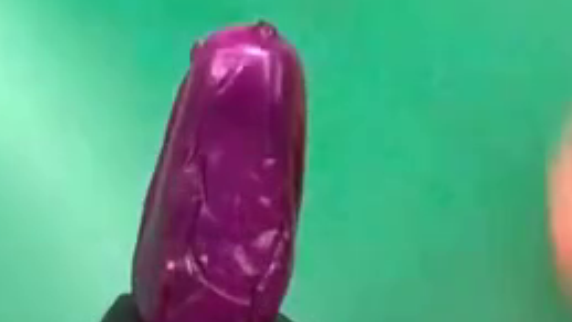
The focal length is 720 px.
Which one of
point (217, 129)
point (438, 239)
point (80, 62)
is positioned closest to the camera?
point (217, 129)

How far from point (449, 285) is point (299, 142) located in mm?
212

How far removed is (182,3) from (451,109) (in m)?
0.127

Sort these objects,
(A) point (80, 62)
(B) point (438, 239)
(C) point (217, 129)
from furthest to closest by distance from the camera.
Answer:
(A) point (80, 62) → (B) point (438, 239) → (C) point (217, 129)

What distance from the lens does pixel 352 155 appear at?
0.303 meters

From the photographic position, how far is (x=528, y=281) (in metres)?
0.282

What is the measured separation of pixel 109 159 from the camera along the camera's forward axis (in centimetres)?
31.3

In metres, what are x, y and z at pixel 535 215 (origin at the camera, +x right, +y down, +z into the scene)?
(0.090, 0.021, 0.289)

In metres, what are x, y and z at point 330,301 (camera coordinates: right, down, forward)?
(0.016, 0.055, 0.285)

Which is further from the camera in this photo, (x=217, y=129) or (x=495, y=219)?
(x=495, y=219)

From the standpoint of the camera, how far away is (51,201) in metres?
0.309

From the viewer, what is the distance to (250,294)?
0.083 metres

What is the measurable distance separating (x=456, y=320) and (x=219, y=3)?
16.8cm

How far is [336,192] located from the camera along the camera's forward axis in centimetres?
29.9

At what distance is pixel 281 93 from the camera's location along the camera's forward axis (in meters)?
0.082

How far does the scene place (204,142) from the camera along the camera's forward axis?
82 millimetres

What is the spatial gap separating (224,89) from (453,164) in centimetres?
22.8

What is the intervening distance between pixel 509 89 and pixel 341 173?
0.071 meters

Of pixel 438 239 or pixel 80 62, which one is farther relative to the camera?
pixel 80 62

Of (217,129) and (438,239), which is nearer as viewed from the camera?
(217,129)

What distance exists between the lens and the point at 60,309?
29.3cm

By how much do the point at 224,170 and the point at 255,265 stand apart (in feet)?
0.038

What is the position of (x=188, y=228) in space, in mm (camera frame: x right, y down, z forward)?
(-11, 8, 82)
